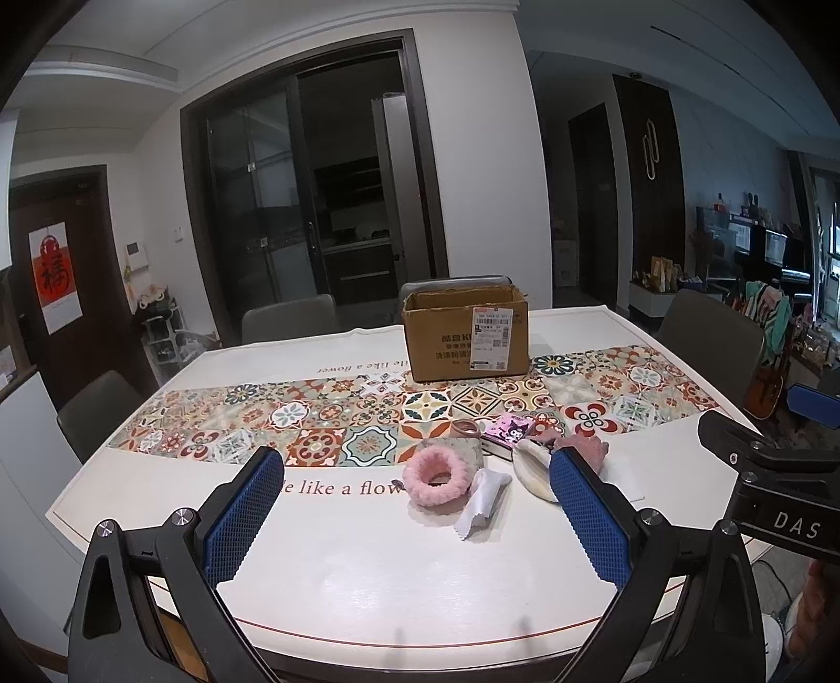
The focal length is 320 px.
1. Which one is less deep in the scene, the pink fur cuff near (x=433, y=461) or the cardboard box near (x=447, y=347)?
pink fur cuff
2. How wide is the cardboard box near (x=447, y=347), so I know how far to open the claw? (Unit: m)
0.227
